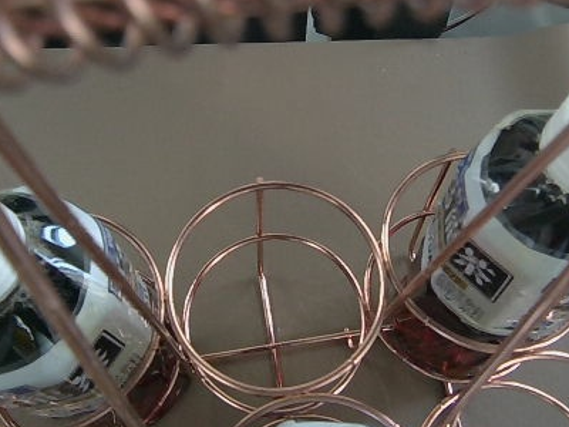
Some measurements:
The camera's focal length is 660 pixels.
Input: what is distance of the point at 500,137 to the camera
(A) 40 cm
(B) 75 cm
(C) 11 cm
(D) 21 cm
Output: (D) 21 cm
Input: How far off is the point at 293,221 from whoever took this picture?
(A) 62 cm
(B) 40 cm
Output: (B) 40 cm
Input: Report the depth value at the point at 461,0.
(A) 17 cm
(B) 9 cm
(C) 2 cm
(D) 4 cm
Output: (B) 9 cm
